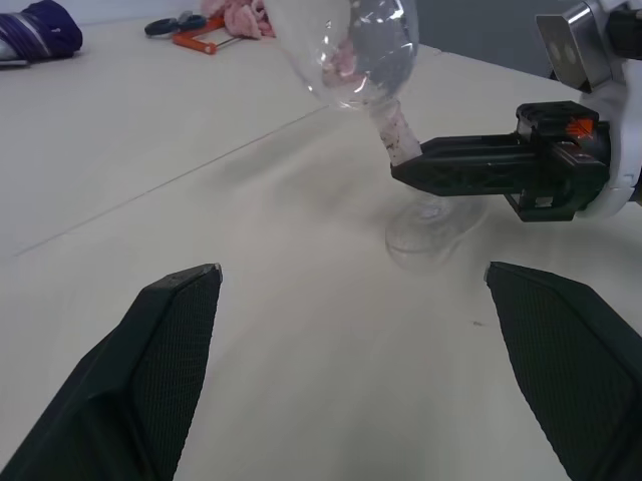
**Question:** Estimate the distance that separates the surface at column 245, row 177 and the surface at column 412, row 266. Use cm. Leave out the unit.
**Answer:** 14.4

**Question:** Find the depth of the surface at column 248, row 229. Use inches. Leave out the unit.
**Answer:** 10.1

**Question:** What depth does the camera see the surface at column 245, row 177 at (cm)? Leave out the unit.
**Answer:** 30.3

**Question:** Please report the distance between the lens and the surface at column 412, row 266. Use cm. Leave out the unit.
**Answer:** 24.4

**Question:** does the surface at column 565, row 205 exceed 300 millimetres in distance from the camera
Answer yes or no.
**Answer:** No

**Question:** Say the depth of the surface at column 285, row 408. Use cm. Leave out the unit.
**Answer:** 16.8

